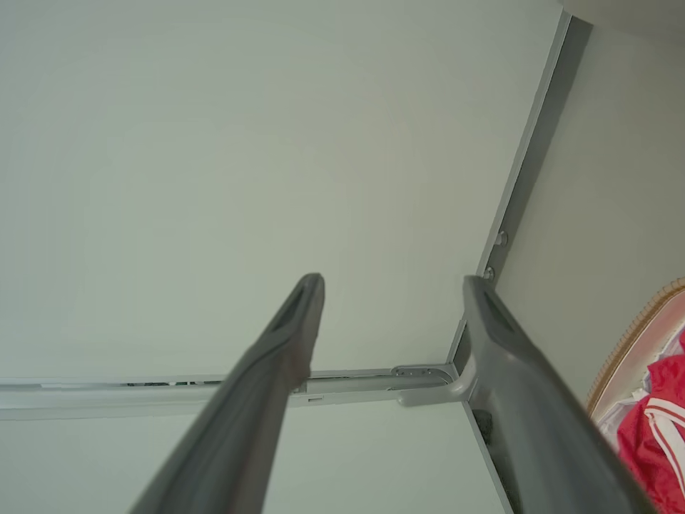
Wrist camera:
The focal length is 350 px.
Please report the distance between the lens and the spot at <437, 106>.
About 56.4 cm.
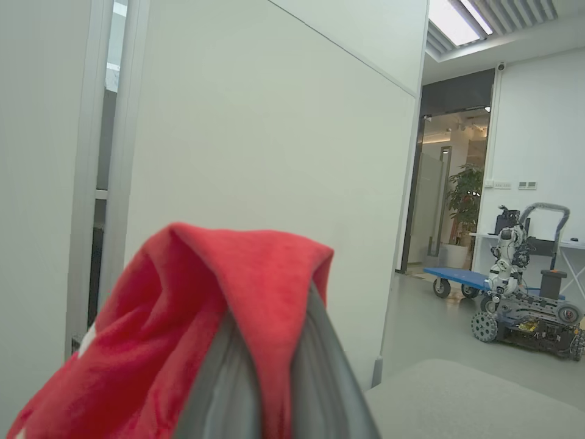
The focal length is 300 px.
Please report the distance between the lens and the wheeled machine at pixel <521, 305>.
About 181.1 cm.
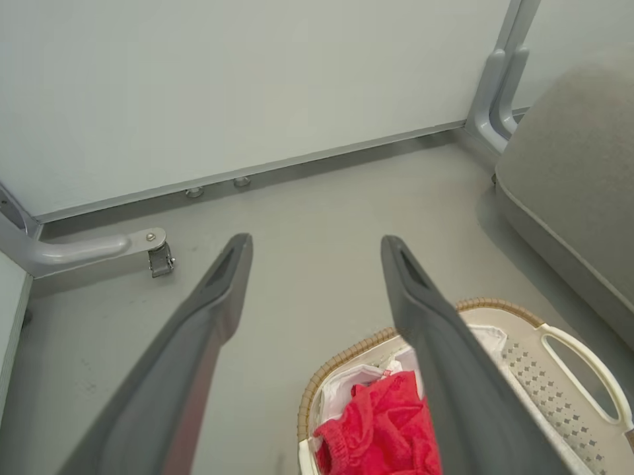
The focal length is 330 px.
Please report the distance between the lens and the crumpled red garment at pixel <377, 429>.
About 29.7 cm.
